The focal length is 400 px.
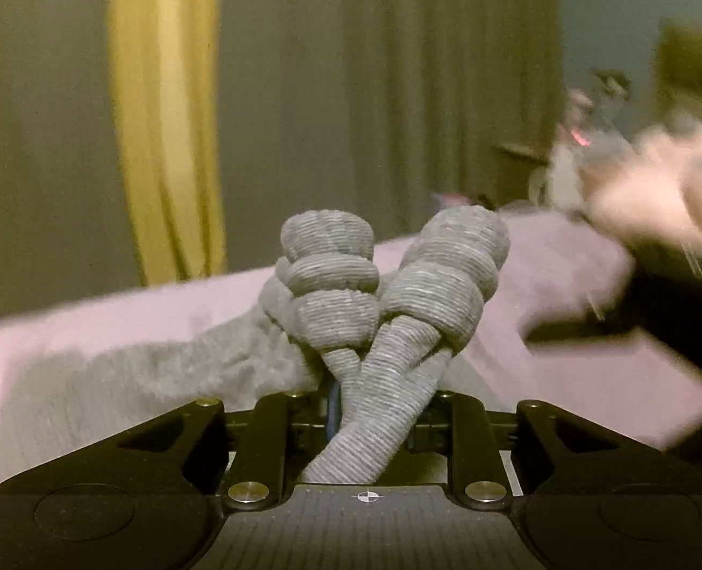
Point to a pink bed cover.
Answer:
[97, 309]

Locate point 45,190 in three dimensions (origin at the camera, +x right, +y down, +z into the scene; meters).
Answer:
(-0.815, -0.246, 0.834)

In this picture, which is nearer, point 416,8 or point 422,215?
point 416,8

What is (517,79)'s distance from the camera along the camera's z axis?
4.459 ft

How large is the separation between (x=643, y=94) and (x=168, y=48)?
1599 mm

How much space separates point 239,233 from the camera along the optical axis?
1148mm

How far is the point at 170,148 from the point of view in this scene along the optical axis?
95.6 cm

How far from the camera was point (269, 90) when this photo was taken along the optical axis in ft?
3.415

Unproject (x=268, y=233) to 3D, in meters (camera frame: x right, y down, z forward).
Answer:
(-0.244, -0.153, 1.187)

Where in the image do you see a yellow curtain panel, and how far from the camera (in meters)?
(166, 100), 0.904 meters

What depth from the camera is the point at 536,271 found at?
44.6cm

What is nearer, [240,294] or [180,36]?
[240,294]

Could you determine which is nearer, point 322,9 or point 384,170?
point 322,9

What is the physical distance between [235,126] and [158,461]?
111.3 centimetres

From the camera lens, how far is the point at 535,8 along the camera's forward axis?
1.267 meters

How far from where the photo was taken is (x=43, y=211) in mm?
848

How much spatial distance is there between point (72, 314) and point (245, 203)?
30.20 inches

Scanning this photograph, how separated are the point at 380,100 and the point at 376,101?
0.013m

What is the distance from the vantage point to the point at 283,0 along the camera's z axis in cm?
95.1
